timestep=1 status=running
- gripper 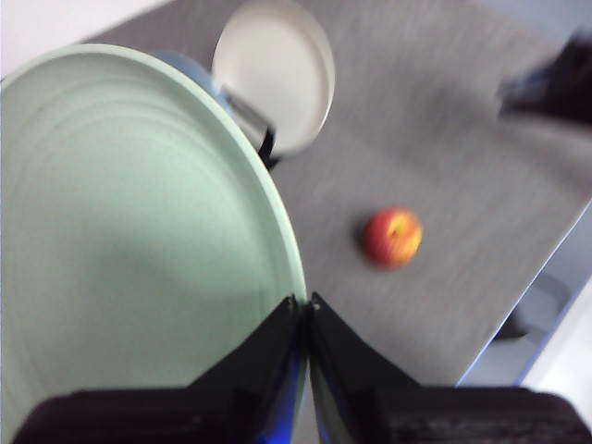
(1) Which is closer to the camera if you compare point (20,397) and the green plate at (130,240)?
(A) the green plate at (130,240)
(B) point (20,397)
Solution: A
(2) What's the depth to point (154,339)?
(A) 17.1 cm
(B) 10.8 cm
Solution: A
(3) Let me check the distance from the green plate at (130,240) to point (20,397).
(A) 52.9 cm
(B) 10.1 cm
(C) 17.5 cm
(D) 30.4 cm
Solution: B
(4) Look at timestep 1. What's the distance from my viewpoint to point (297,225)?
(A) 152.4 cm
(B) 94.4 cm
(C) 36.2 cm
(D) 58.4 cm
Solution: D
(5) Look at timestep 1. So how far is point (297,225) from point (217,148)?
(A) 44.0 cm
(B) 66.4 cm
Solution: A
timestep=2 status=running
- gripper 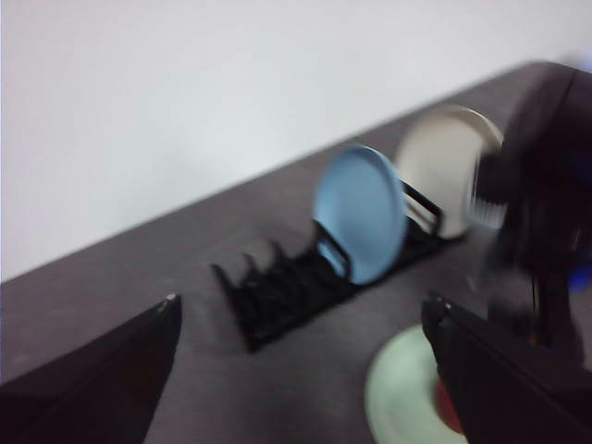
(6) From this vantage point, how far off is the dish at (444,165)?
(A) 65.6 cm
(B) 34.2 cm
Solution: A
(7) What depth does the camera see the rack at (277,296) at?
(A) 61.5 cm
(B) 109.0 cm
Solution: A
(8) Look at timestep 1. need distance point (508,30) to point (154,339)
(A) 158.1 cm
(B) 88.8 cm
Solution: B
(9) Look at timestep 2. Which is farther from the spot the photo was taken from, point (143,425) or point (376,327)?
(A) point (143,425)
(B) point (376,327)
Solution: B
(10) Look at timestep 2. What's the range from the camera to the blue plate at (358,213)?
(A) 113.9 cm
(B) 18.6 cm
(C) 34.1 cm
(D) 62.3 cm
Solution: D
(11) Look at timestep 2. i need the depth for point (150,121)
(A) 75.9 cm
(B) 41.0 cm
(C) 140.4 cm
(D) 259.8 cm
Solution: A
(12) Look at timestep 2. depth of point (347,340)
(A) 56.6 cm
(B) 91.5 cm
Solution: A
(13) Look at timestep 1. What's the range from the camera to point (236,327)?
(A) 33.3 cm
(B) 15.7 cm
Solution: B
